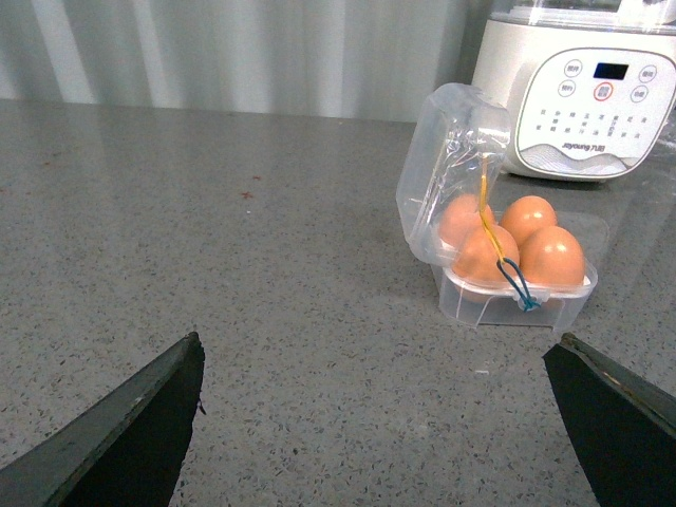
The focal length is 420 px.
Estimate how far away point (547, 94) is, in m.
0.434
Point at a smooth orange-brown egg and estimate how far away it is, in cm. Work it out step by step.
Location: (552, 256)
Opposite edges: (552, 226), (552, 285)
Apparent size = 285 - 226 = 59 px
Actual size ≈ 3.8 cm
Distance from the camera = focal length × actual size / apparent size = 420 × 3.8 / 59 = 27.1 cm
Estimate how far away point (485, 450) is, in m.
0.198
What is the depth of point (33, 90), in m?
0.723
